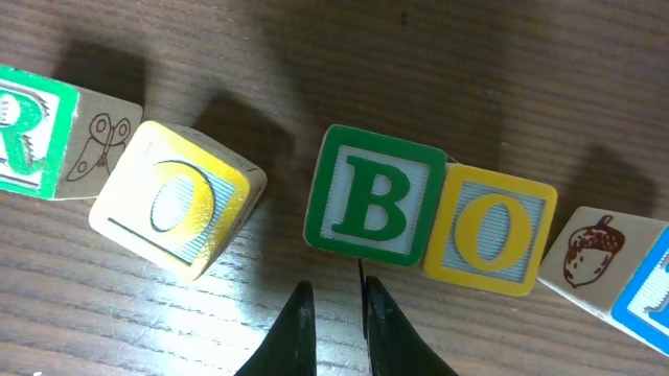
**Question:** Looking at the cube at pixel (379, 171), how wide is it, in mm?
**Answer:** 31 mm

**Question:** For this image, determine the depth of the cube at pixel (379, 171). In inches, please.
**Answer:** 3.2 in

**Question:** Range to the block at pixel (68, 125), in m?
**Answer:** 0.077 m

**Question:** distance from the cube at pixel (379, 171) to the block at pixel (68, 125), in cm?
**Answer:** 7.3 cm

